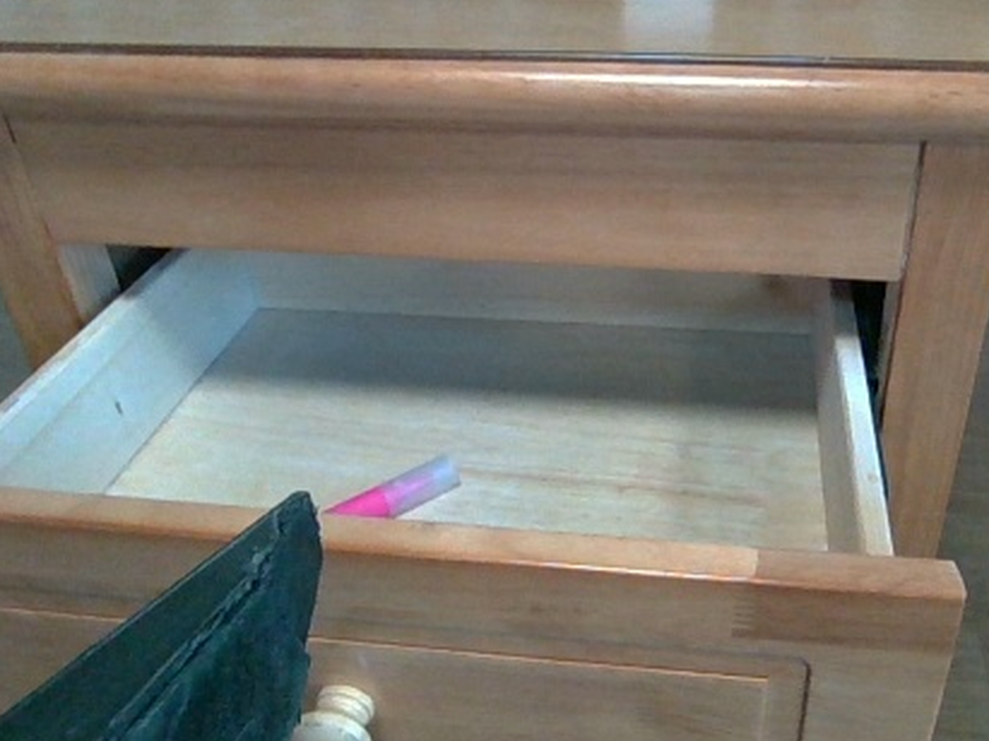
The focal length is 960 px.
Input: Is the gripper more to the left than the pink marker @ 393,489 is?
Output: no
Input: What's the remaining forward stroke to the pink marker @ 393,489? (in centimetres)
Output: About 25.8 cm, forward only.
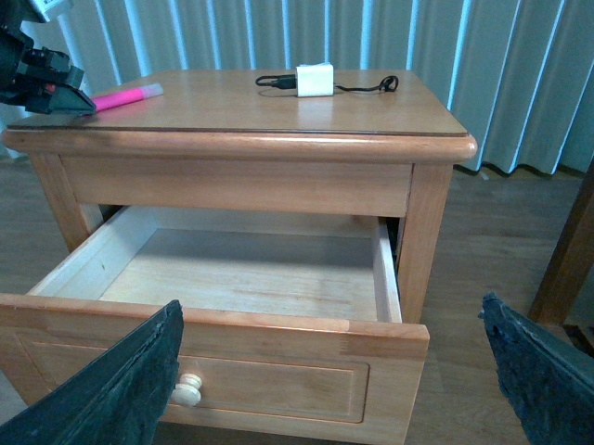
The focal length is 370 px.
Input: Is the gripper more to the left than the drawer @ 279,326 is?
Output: no
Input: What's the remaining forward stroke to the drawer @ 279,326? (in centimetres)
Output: About 11.7 cm, forward only.
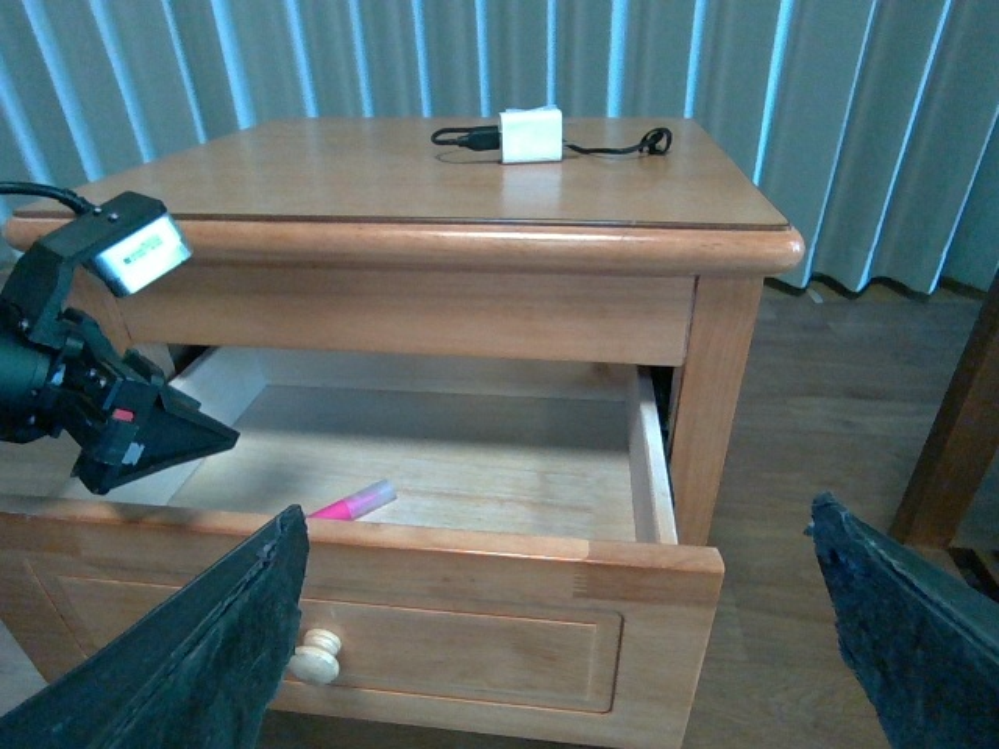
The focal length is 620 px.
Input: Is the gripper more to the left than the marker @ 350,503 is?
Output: no
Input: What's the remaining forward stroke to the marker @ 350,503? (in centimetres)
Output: About 25.0 cm, forward only.
